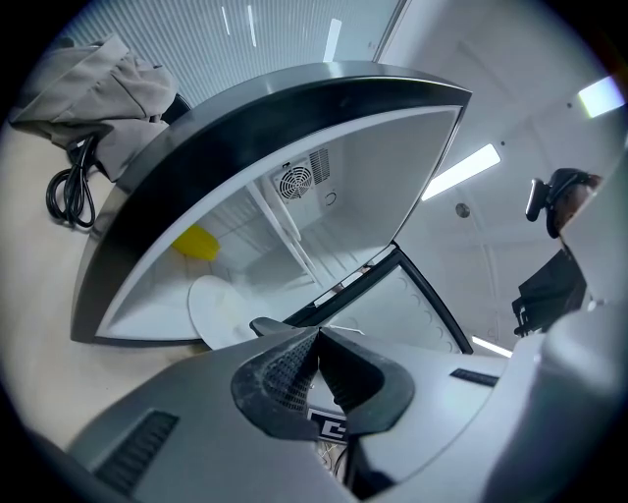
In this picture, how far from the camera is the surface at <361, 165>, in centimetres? 29.1 centimetres
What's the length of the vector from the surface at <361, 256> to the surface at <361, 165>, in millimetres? 234 millimetres
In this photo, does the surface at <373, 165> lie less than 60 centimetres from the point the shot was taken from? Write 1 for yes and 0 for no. 1
